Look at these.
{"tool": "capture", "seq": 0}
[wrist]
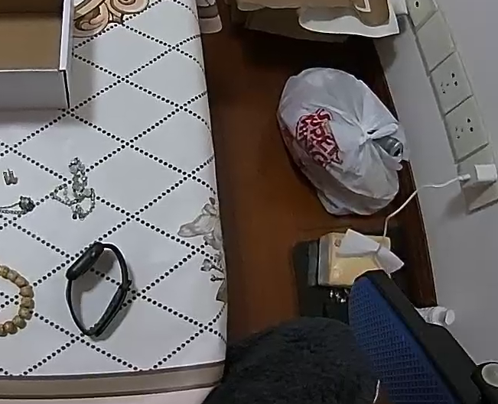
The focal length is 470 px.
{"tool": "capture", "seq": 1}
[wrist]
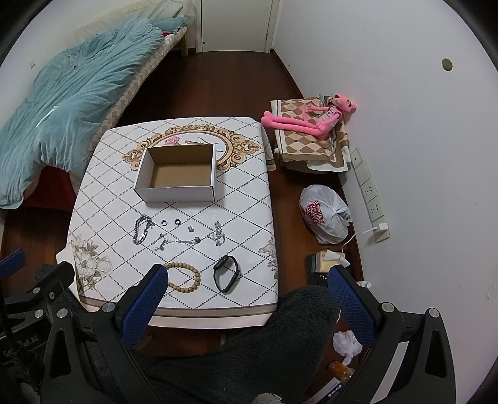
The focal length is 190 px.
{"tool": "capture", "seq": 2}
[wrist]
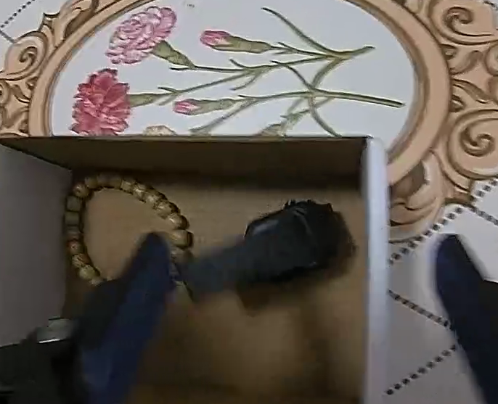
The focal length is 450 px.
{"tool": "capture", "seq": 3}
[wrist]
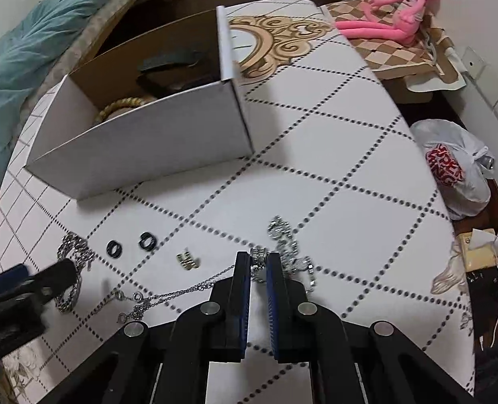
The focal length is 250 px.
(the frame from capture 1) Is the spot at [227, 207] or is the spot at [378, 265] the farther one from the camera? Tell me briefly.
The spot at [378, 265], it's more distant.
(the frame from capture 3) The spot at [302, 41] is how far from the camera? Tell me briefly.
About 9.0 inches from the camera.
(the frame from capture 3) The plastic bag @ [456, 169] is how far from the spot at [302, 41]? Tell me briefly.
Straight line: 17.1 inches.
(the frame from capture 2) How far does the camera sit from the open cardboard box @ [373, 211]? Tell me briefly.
That's 5.9 inches.
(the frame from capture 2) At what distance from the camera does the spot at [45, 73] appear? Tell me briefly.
10.9 inches.
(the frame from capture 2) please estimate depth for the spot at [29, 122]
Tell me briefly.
About 10.8 inches.
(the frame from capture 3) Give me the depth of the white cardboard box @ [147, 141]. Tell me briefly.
Estimated at 5.7 inches.
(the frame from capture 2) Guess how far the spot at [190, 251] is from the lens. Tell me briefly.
About 9.3 inches from the camera.
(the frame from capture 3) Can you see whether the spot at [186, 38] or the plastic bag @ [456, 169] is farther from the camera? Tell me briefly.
Farther: the plastic bag @ [456, 169]
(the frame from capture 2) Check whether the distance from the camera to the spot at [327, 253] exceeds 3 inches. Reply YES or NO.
YES.
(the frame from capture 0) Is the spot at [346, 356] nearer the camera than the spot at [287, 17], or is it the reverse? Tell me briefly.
Pretty sure it's the spot at [346, 356].
